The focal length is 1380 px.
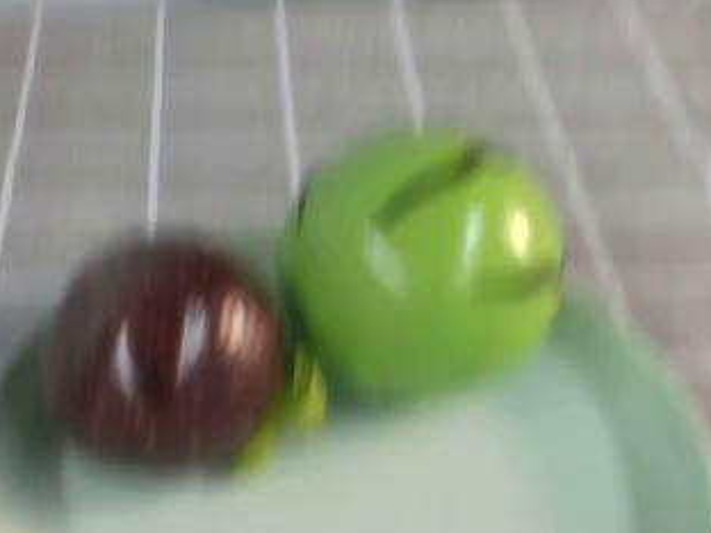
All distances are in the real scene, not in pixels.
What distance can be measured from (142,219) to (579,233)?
0.148 metres

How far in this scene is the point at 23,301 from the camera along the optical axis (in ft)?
1.397

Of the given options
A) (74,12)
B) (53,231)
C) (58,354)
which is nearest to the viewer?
(58,354)

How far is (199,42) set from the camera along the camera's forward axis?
55.6 cm

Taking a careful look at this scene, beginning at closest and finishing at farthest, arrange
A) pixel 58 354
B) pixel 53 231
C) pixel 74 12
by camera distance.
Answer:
pixel 58 354 < pixel 53 231 < pixel 74 12

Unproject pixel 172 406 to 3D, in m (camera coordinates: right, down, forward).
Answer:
(-0.045, 0.034, 0.336)

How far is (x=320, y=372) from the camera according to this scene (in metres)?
0.376

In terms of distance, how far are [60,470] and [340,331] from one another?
8.4cm

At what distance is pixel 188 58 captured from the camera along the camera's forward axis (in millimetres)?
544

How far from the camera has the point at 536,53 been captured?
56.2cm

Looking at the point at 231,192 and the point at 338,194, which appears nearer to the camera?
the point at 338,194

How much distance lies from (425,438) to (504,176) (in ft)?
0.256

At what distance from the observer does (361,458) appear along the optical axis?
14.99 inches

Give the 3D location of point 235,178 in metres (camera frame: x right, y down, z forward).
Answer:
(-0.042, -0.031, 0.483)

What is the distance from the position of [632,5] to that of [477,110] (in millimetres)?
114

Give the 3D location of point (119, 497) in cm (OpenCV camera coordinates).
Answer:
(-6.2, 6.1, 36.4)

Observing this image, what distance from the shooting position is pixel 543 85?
54.4 centimetres

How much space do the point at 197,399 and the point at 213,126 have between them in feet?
0.627

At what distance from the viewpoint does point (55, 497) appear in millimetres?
362

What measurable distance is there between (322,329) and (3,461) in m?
0.090

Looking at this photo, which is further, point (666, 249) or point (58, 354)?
point (666, 249)

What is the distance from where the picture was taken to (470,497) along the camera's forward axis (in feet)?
1.223
